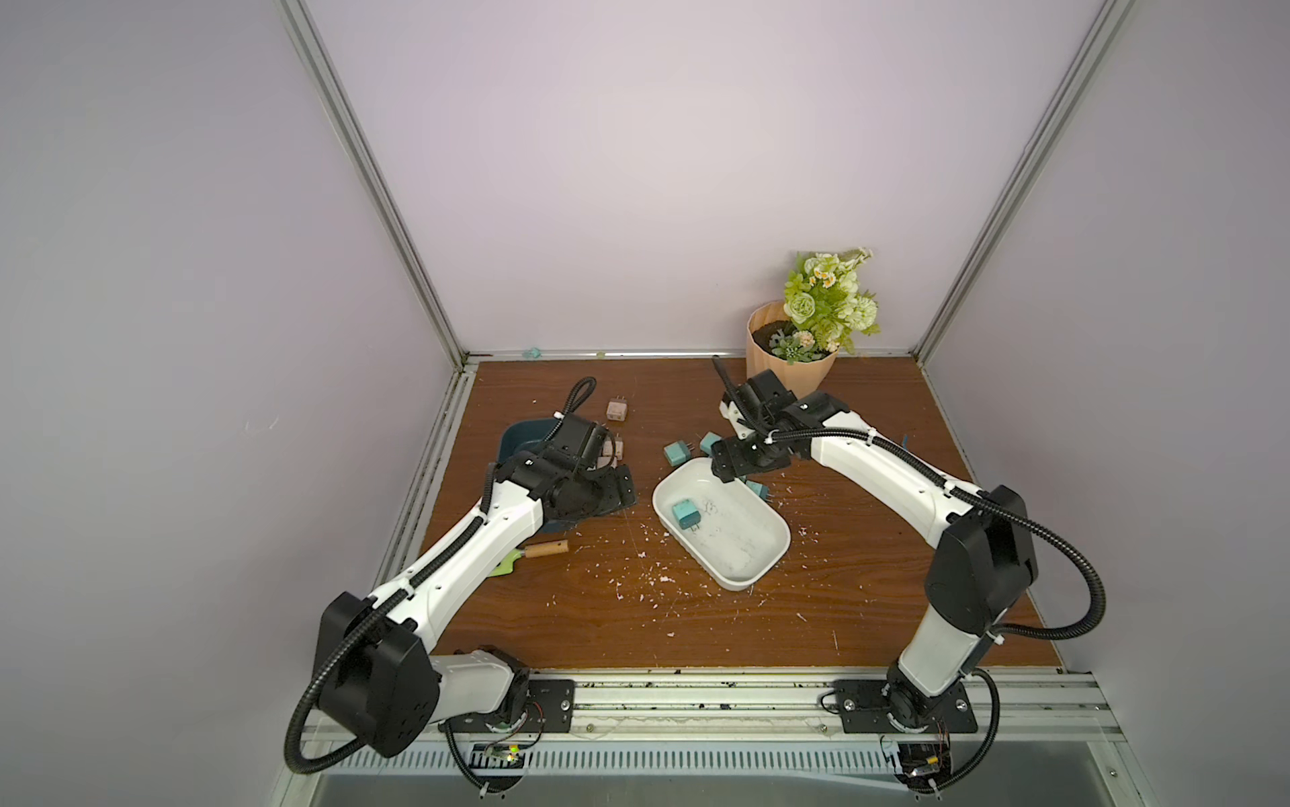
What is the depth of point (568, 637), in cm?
82.2
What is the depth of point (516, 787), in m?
0.694
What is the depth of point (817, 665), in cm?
78.6
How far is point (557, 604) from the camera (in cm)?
85.3
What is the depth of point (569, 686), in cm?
76.7
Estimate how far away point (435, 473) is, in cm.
105.7
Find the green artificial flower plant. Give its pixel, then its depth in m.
(826, 308), 0.934 m
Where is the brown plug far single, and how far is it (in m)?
(616, 408), 1.100 m
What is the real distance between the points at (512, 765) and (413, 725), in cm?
38.7
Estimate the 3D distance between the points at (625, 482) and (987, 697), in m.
0.610
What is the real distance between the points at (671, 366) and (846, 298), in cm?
46.0
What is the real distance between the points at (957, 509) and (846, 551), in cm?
47.5
